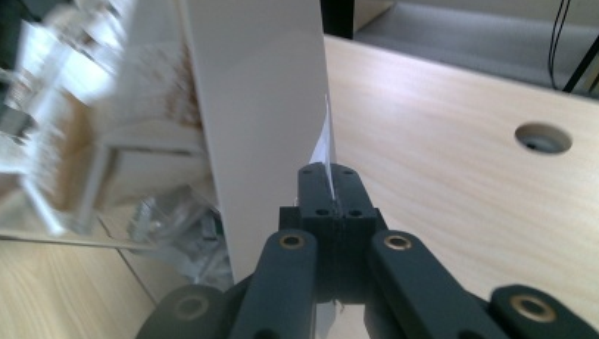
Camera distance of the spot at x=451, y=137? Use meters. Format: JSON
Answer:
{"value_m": 0.357}
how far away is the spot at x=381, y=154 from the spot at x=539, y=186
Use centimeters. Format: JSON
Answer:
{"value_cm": 14.9}
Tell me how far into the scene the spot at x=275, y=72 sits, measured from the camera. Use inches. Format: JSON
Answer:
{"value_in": 6.2}
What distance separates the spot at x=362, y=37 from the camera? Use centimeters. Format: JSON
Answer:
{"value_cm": 202.8}
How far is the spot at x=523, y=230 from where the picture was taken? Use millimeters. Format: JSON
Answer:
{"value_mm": 272}
